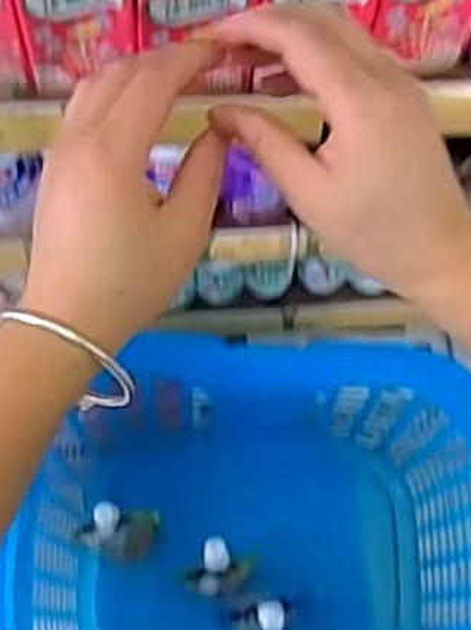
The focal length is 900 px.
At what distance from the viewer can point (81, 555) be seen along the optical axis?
0.902m

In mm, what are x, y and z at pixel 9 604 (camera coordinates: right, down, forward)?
(-172, 219, 687)

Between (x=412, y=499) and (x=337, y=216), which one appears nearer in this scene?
(x=337, y=216)

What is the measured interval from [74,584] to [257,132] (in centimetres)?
64.2

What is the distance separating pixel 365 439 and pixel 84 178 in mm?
630

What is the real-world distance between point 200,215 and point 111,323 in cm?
5.8

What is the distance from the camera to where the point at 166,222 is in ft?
1.215

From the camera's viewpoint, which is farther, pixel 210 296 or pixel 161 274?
pixel 210 296

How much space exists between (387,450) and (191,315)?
0.244m

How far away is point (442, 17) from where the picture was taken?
52.6cm

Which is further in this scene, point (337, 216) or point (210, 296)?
point (210, 296)

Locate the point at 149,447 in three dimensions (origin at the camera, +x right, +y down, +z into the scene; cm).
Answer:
(-9.1, 14.0, 96.1)

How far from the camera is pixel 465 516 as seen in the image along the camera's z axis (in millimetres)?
803

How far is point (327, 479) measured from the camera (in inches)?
38.75

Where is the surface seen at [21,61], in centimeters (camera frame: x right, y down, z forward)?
(-12.8, -15.1, 53.5)

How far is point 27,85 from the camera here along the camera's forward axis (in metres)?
0.550

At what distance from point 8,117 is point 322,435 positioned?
1.767ft

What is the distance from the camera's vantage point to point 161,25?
19.76 inches

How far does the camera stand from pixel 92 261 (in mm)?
364

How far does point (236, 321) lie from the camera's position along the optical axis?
3.132 feet

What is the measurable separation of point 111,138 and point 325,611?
0.724 metres
